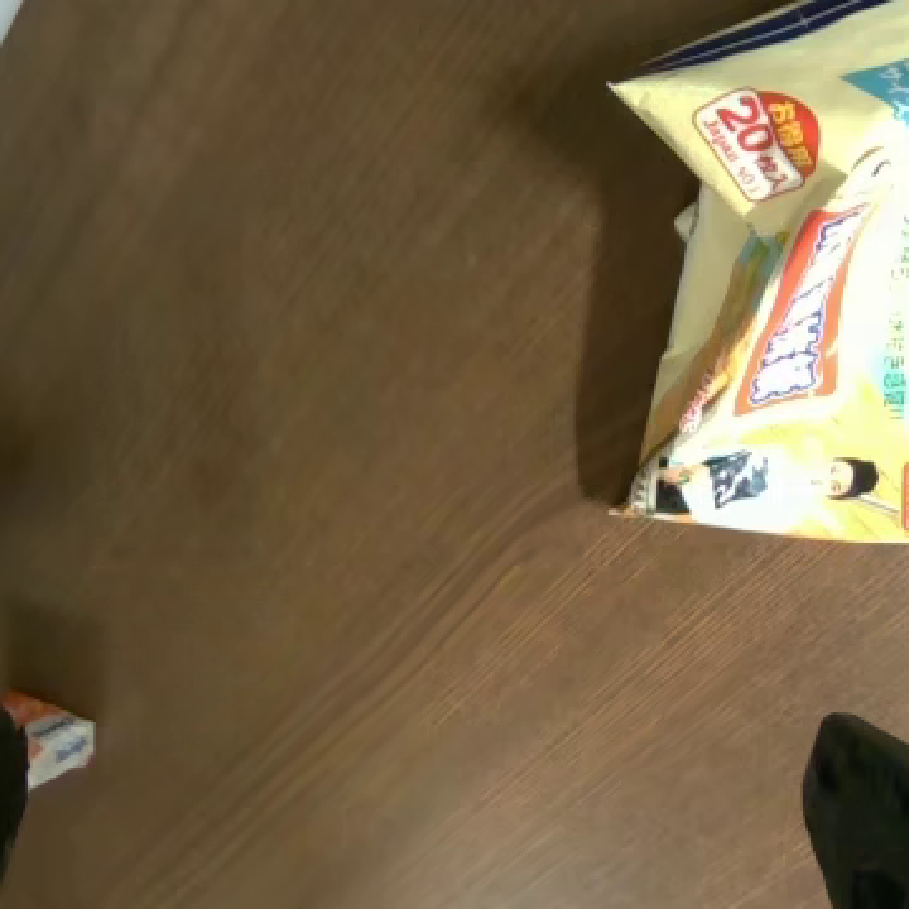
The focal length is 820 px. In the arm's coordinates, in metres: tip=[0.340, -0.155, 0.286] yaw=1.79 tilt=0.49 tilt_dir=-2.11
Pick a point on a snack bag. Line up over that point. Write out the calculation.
Snack bag: pixel (831, 112)
Going straight down, the gripper lands at: (642, 480)
Error right in the image ≈ 0.058 m
Error up in the image ≈ 0.120 m
Image right, in the arm's axes = (cos(yaw), sin(yaw)) = (cos(1.79), sin(1.79)) = (-0.217, 0.976)
Image up, in the arm's axes = (-sin(yaw), cos(yaw)) = (-0.976, -0.217)
Move = error right * image right + error up * image up = 0.058 * (-0.217, 0.976) + 0.120 * (-0.976, -0.217) = (-0.130, 0.031) m
Target = tip + move = (0.340, -0.155) + (-0.130, 0.031) = (0.210, -0.124) m
Distance to move = sqrt((-0.130)^2 + 0.031^2) = 0.134 m
Lined up before the move (within 0.02 m)? 0.134 >= 0.02, so no
